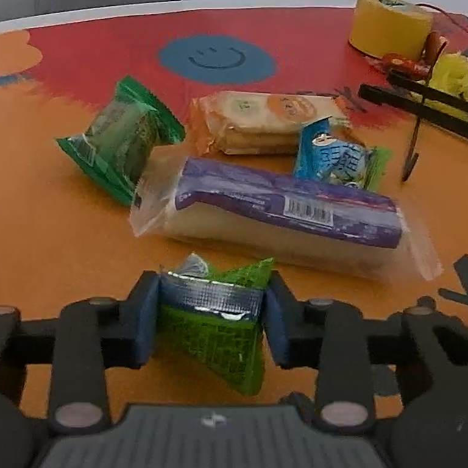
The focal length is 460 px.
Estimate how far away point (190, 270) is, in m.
0.143
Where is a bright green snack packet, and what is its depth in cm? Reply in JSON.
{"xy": [217, 329], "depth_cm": 12.6}
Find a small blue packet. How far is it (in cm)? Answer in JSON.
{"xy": [335, 156], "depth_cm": 23.4}
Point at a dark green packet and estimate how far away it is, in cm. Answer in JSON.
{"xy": [119, 138], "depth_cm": 22.2}
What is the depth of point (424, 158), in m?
0.292
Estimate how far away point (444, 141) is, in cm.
31.2
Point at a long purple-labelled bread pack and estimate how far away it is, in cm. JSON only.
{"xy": [278, 217], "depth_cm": 19.2}
